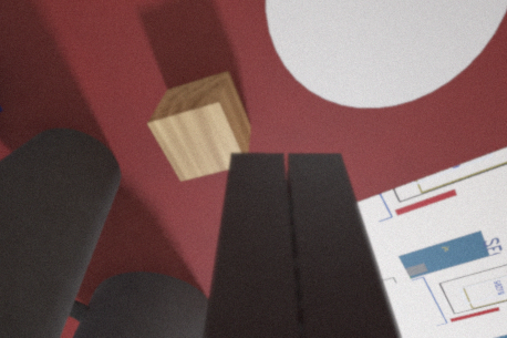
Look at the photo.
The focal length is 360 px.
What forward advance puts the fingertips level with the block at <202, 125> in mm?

47 mm

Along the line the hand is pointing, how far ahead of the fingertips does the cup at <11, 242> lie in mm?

6 mm

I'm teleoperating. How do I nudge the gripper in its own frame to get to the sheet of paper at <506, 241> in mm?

right: 142 mm / down: 103 mm / forward: 77 mm

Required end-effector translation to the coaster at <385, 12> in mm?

right: 43 mm / up: 32 mm / forward: 71 mm

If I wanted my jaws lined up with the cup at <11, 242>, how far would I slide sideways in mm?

left: 92 mm

